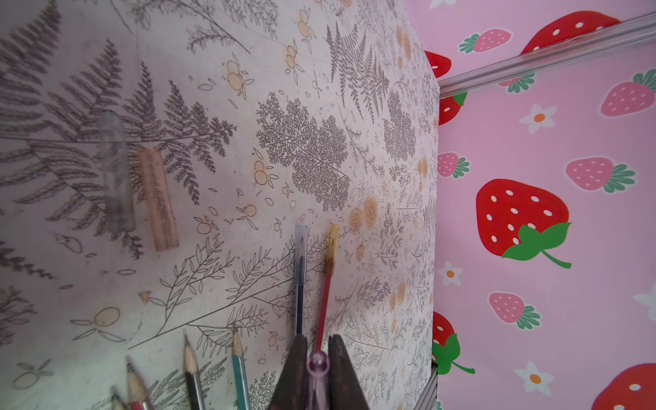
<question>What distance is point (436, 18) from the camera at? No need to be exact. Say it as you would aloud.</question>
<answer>seventeen inches</answer>
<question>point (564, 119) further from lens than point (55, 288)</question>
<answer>yep</answer>
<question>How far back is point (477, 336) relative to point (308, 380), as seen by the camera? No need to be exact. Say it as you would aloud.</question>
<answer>twenty inches</answer>
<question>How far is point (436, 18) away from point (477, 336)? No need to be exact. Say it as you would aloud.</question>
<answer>twenty-six inches</answer>
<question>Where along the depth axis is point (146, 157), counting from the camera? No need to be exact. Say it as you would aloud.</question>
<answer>four inches</answer>
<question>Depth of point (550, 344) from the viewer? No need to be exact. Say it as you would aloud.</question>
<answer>nineteen inches</answer>
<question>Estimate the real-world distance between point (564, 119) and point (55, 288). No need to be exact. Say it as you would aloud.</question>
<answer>thirty-one inches</answer>
